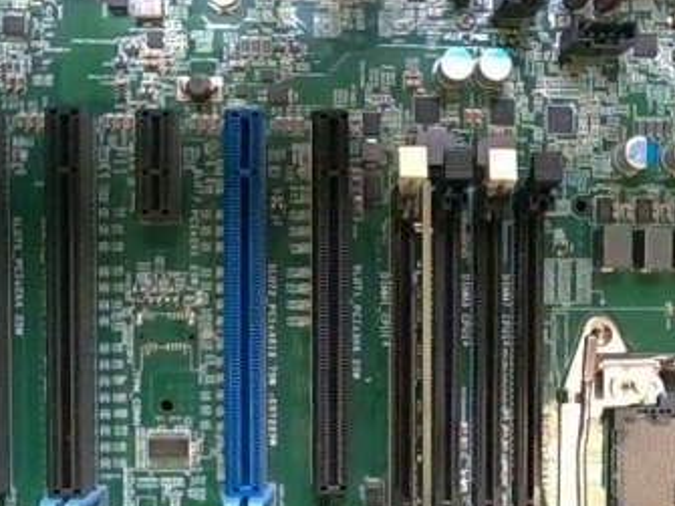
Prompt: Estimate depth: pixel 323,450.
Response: 7.4 inches

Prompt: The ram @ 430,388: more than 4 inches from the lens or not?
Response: Yes

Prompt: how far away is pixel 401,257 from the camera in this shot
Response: 7.7 inches

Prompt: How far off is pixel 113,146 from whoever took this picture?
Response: 7.7 inches

